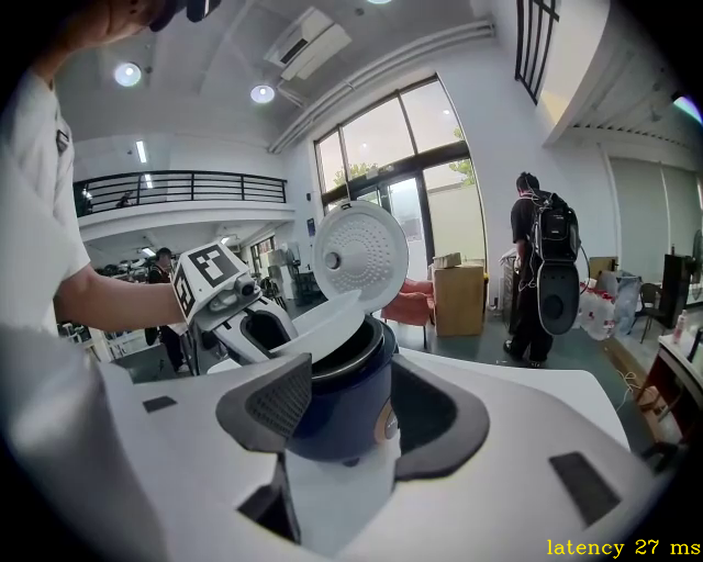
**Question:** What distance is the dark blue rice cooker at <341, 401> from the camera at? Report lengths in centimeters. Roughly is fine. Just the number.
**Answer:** 17

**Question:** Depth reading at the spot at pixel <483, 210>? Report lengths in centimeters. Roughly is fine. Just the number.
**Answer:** 202

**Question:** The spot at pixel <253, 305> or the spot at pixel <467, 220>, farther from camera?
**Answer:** spot at pixel <467, 220>

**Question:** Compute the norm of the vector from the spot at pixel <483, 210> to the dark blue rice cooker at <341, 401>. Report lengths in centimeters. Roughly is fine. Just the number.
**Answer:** 293

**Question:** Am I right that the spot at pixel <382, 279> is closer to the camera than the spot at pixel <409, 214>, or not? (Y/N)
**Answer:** Y.

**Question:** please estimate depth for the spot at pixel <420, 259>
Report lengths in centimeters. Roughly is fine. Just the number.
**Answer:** 304

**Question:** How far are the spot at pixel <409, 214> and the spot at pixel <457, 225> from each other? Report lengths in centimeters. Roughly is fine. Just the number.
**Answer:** 91

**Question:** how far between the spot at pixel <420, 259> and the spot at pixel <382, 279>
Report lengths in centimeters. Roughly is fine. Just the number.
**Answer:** 297

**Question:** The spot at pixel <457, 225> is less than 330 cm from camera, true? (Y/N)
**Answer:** Y.

